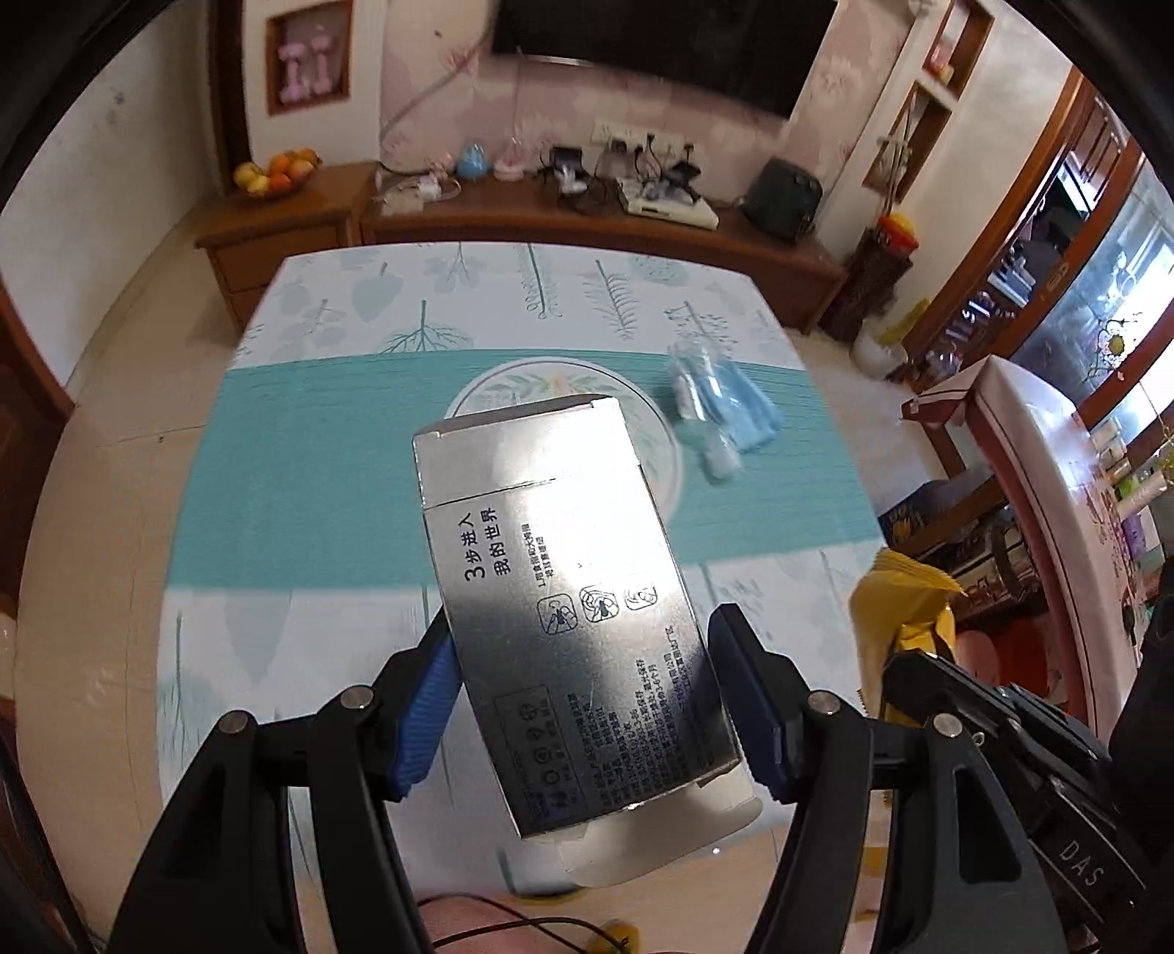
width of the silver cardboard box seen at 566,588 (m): 0.057
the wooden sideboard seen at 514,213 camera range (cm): 112.4
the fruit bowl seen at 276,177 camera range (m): 0.778
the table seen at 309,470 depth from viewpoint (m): 0.312
